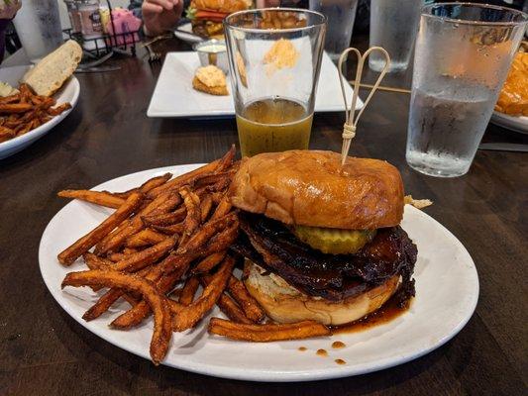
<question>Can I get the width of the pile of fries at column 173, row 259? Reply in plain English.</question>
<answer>The real-world width of the pile of fries at column 173, row 259 is close to 14.3cm.</answer>
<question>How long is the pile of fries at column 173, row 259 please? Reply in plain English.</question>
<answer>The object referred to as the pile of fries at column 173, row 259 is roughly 20.5cm long.</answer>
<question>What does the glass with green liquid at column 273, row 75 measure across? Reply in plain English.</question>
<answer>Width-wise, the glass with green liquid at column 273, row 75 comes in at 7.6cm.</answer>
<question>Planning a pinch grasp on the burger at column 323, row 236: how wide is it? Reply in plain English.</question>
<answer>The width across the burger at column 323, row 236 works out to 12.0cm.</answer>
